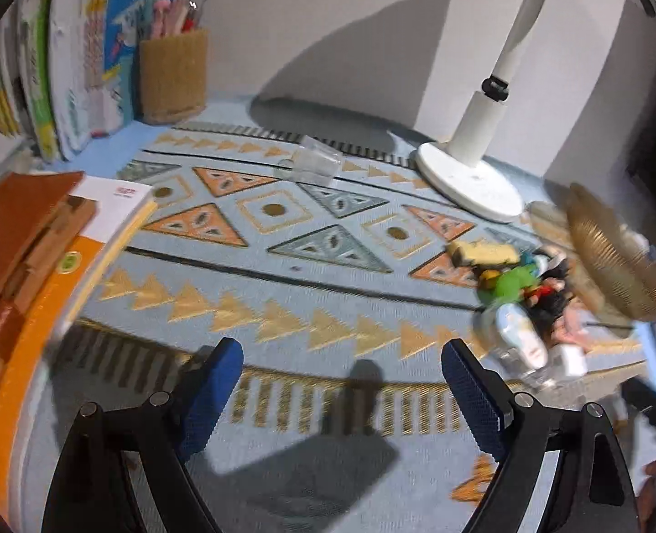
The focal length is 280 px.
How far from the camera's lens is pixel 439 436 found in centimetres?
12.2

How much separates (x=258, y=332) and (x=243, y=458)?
67mm

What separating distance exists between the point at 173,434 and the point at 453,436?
0.14 meters

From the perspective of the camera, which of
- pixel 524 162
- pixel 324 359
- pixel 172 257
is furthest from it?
pixel 524 162

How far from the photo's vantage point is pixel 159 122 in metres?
0.28

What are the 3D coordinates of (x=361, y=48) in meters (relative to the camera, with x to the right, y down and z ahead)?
(0.042, -0.295, 0.293)

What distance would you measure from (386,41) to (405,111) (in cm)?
11.3

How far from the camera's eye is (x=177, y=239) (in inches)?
6.83

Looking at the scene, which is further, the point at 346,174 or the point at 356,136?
the point at 356,136

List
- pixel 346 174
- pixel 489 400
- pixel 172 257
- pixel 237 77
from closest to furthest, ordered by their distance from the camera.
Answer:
pixel 489 400 → pixel 172 257 → pixel 346 174 → pixel 237 77

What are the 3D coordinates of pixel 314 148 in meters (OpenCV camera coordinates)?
(-0.013, -0.101, 0.227)

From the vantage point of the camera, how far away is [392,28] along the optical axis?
0.870 ft

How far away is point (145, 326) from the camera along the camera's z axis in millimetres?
129

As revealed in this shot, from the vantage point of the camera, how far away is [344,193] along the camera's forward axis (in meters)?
0.25

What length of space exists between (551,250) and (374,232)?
0.590ft

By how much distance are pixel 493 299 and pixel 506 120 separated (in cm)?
32.7

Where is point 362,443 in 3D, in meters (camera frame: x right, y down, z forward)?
(0.016, 0.086, 0.116)

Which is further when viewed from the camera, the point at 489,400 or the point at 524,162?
the point at 524,162

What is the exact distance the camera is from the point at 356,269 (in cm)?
18.9

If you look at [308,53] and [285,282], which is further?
[308,53]

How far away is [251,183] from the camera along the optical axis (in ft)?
0.75

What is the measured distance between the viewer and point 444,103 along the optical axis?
13.28 inches

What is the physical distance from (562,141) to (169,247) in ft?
1.91
